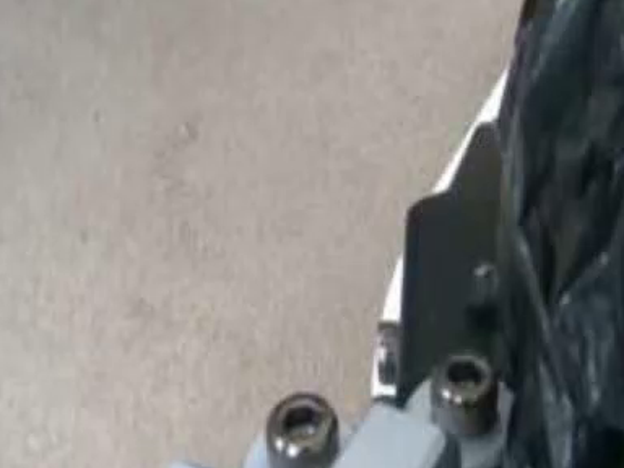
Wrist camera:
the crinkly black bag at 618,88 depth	10.2 centimetres
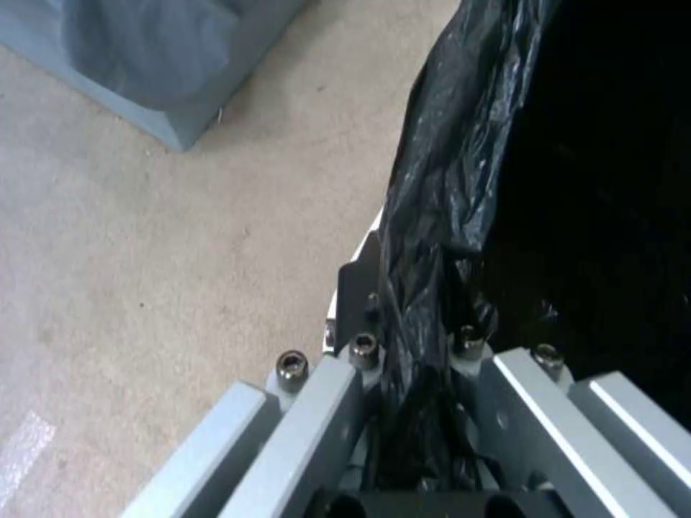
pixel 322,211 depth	52.5 centimetres
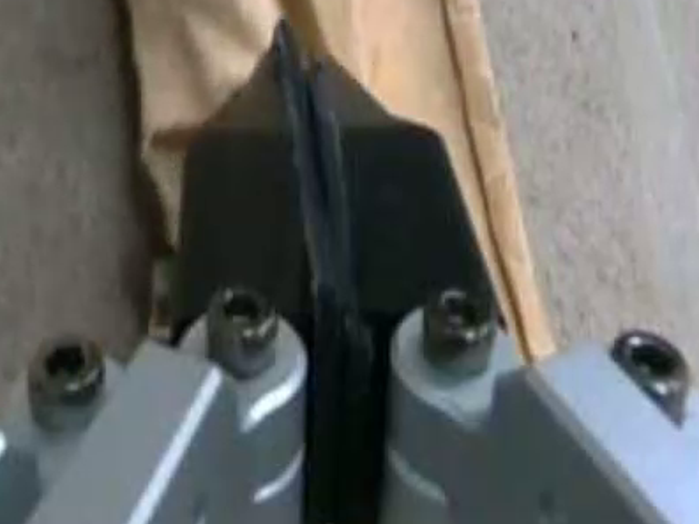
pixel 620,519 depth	7.4 centimetres
